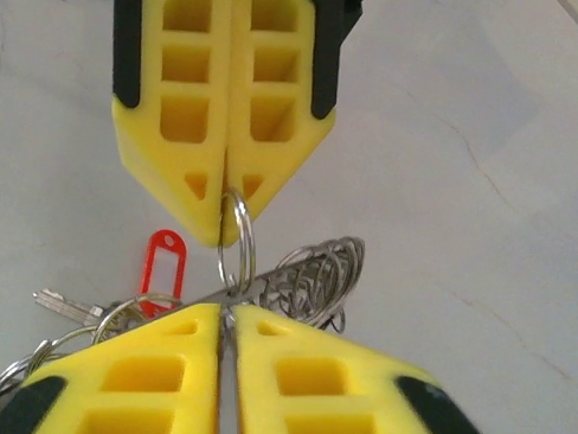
Q: If the silver key at (68, 302) is towed to the right on screen, is it being pulled toward the red-tagged key at (162, 259)?
A: yes
Q: Looking at a transparency of this image from its reverse side, is the red-tagged key at (162, 259) to the right or left?
A: right
Q: Would pulling the silver key at (68, 302) to the left bring it closer to the centre of the photo?
A: no
